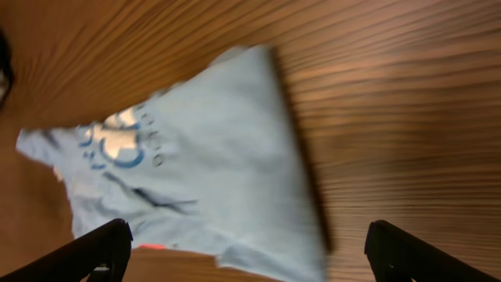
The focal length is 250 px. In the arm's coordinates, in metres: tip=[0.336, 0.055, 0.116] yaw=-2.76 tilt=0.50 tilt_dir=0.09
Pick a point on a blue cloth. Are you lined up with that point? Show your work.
Blue cloth: pixel (185, 168)
Where the gripper would land: (322, 143)
Gap right in the image ~ -0.142 m
Gap up in the image ~ -0.048 m
Image right, in the arm's axes = (cos(yaw), sin(yaw)) = (cos(-2.76), sin(-2.76)) = (-0.928, -0.372)
Image up, in the arm's axes = (-sin(yaw), cos(yaw)) = (0.372, -0.928)
Move = gap right * image right + gap up * image up = -0.142 * (-0.928, -0.372) + (-0.048) * (0.372, -0.928) = (0.114, 0.097) m
Target = tip + move = (0.336, 0.055) + (0.114, 0.097) = (0.450, 0.152) m
Length of the move = sqrt(0.114**2 + 0.097**2) = 0.150 m
Lined up (within 0.02 m)? 0.150 >= 0.02, so no
